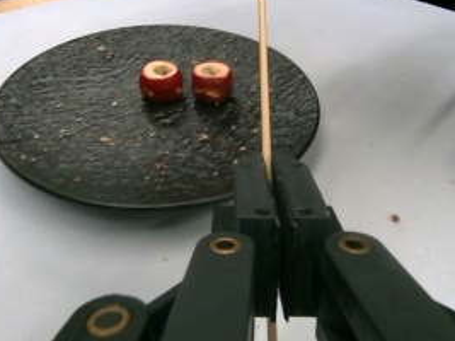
### Does the red cored fruit at (161, 75) stretch wider than 1.3 cm? (yes/no)
yes

### Give me the range from the camera to the red cored fruit at (161, 75).
Depth: 25.1 cm.

